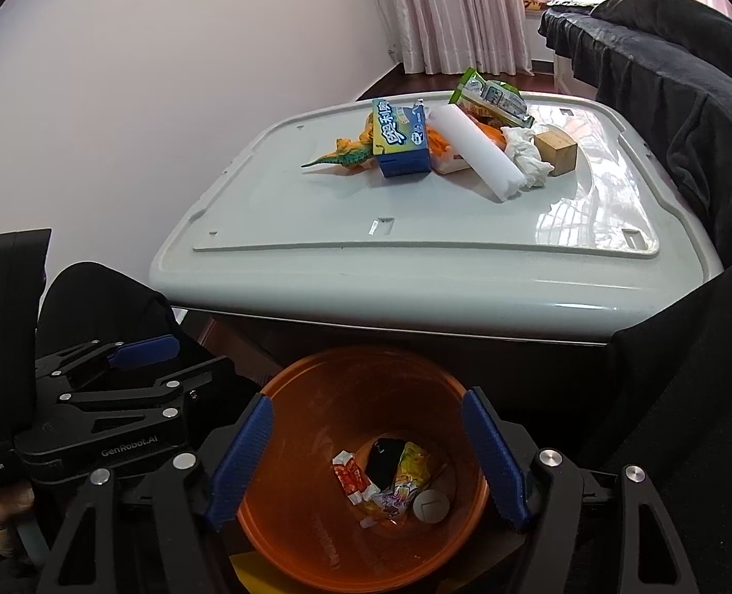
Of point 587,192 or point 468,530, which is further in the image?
point 587,192

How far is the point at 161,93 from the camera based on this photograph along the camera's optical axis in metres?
0.532

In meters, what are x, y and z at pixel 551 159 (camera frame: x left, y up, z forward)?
(-0.186, 0.142, 0.261)

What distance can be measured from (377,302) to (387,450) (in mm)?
307

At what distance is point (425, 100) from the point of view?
18.32 inches

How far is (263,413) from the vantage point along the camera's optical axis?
103 millimetres

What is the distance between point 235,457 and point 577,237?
269 mm

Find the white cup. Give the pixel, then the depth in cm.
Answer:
(431, 506), 34.8 cm

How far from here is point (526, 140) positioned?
0.270m

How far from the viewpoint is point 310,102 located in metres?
1.067

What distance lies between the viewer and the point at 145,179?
1.861 feet

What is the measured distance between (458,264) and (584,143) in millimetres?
273

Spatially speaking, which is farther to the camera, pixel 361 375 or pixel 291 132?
pixel 291 132

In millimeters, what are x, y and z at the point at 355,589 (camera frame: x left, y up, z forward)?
(9, -227, 170)

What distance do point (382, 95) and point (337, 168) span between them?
154.3 cm

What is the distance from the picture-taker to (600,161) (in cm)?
27.0

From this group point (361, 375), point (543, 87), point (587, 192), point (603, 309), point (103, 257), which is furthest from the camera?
point (543, 87)

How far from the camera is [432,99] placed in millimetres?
460
